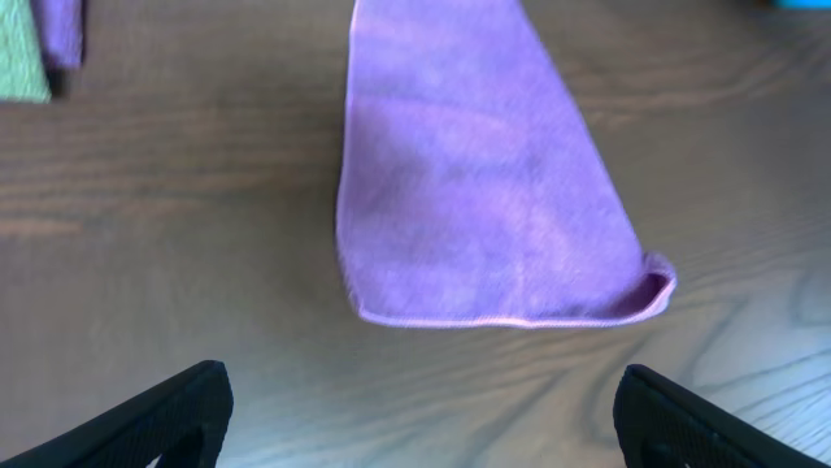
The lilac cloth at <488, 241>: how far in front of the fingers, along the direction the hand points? approx. 208 mm
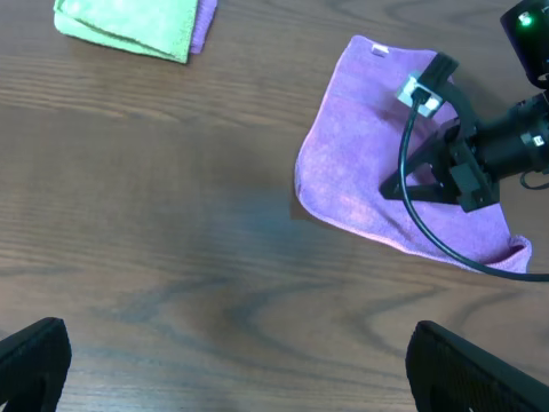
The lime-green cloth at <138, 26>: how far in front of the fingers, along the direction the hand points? approx. 404 mm
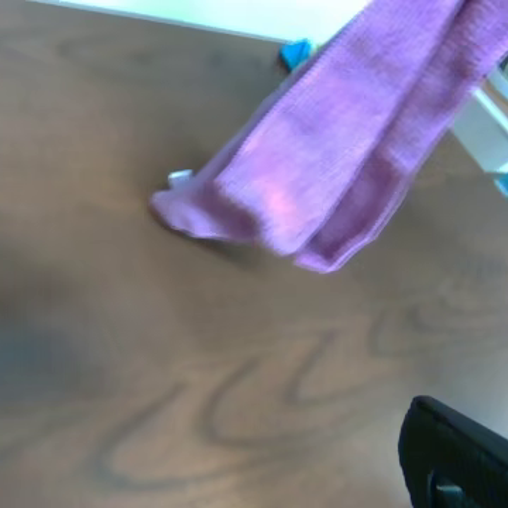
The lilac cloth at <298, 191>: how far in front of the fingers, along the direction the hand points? approx. 254 mm
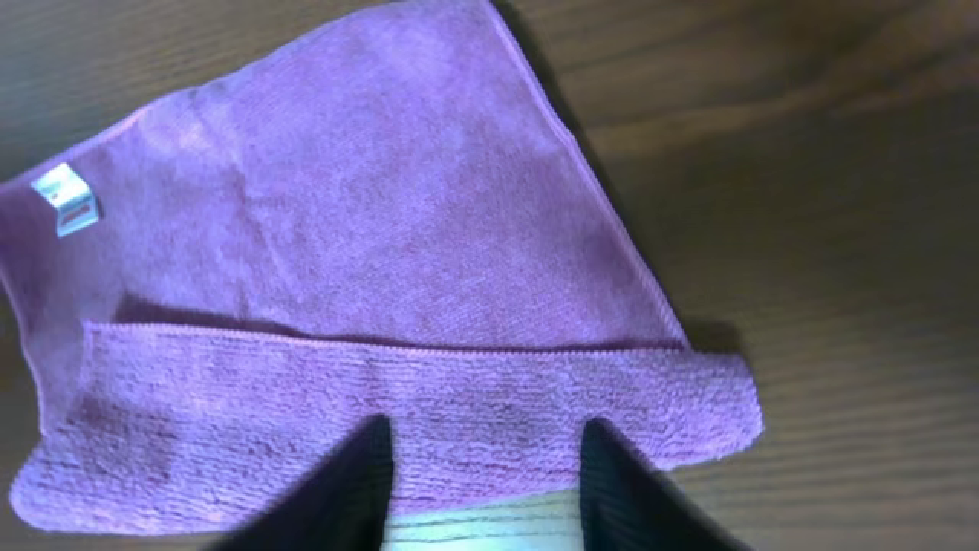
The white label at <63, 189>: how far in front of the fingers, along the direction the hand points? approx. 188 mm
